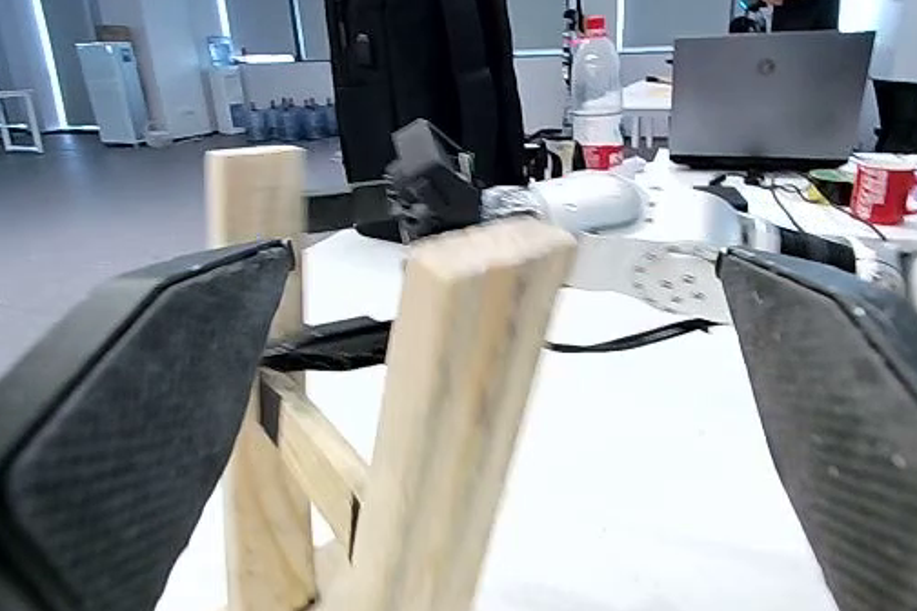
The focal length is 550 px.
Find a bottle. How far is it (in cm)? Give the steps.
Pixel: (597, 93)
Edge pixels: (571, 94), (620, 92)
Size in pixels = sqrt((620 - 571)**2 + (94 - 92)**2) = 49 px
Actual size ~ 7.9 cm
Distance = focal length * actual size / size in pixels = 550 * 7.9 / 49 = 88.7 cm
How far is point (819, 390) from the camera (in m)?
0.068
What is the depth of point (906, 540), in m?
0.053
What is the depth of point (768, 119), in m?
1.081
